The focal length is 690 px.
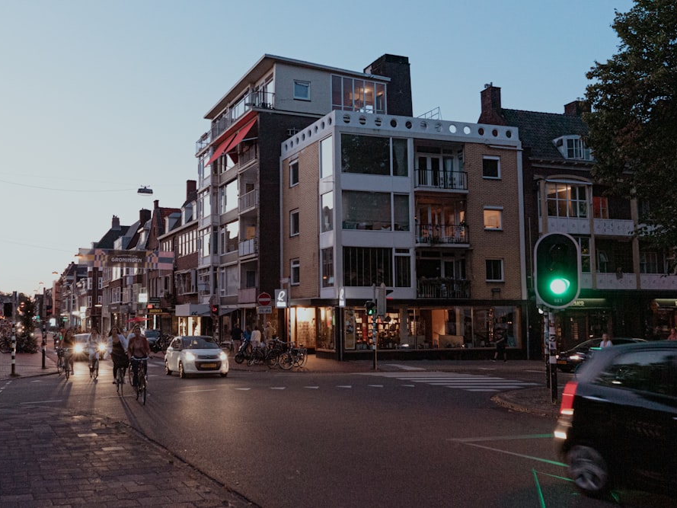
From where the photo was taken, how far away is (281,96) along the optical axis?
129 feet

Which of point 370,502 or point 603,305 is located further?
point 603,305

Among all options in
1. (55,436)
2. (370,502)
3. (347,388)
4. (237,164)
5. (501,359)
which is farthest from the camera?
(237,164)

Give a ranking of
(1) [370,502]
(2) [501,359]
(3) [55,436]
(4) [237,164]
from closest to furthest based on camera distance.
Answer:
(1) [370,502] → (3) [55,436] → (2) [501,359] → (4) [237,164]

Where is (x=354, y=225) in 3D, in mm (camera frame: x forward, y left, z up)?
(33035, -766, 1352)

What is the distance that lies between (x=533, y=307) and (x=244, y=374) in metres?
17.4

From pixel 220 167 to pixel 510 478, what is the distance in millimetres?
41431

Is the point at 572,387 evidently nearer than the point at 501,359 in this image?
Yes

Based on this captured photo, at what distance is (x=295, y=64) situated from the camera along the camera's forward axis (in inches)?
1553

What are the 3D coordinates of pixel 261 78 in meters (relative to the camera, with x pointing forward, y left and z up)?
(41.35, 4.62, 10.57)

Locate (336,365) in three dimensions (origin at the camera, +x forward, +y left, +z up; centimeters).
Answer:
(2844, 6, -462)

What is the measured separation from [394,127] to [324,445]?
2656 centimetres

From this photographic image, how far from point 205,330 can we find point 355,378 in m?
31.3

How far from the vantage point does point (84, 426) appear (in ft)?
36.2

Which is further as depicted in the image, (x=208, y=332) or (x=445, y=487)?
(x=208, y=332)

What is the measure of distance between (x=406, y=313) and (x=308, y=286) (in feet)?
17.9

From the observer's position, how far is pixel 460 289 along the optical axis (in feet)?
112

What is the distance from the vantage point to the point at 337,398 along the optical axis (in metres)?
15.3

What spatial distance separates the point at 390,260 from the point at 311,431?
76.3 ft

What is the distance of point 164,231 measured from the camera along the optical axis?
66.0 metres

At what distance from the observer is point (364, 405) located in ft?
45.7

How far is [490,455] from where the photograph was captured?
8564mm

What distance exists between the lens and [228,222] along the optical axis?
147 ft
